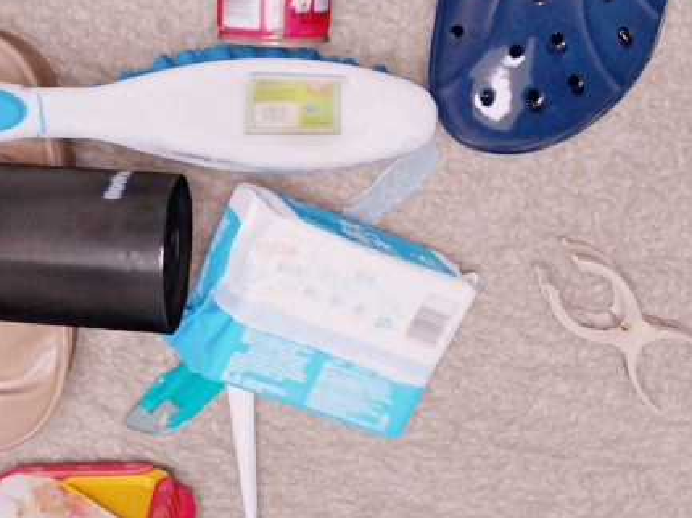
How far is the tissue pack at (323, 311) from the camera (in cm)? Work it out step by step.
Endpoints: (262, 187), (151, 432)
Real size ≈ 13.0 cm
Size in pixels = √((262 - 151)² + (432 - 187)²) = 269 px
Focal length ≈ 1480 px
Depth = focal length × real size / size in pixels = 1480 × 13.0 / 269 = 71.5 cm
